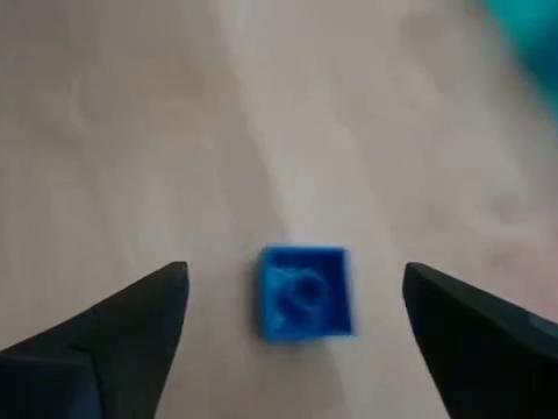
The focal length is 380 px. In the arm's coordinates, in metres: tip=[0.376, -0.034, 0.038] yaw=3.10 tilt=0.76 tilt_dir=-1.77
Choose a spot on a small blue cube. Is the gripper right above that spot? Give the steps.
Small blue cube: pixel (306, 292)
Going straight down, the gripper lands at: (279, 291)
Error right in the picture ≈ 0.010 m
Error up in the picture ≈ 0.000 m
Picture right, in the arm's axes = (cos(yaw), sin(yaw)) = (cos(3.10), sin(3.10)) = (-0.999, 0.042)
Picture up, in the arm's axes = (-sin(yaw), cos(yaw)) = (-0.042, -0.999)
Move = error right * picture right + error up * picture up = 0.010 * (-0.999, 0.042) + 0.000 * (-0.042, -0.999) = (-0.010, 0.000) m
Target = tip + move = (0.376, -0.034) + (-0.010, 0.000) = (0.366, -0.034) m
Length of the move = sqrt((-0.010)^2 + 0.000^2) = 0.010 m
Lined up (within 0.02 m)? 0.010 < 0.02, so yes
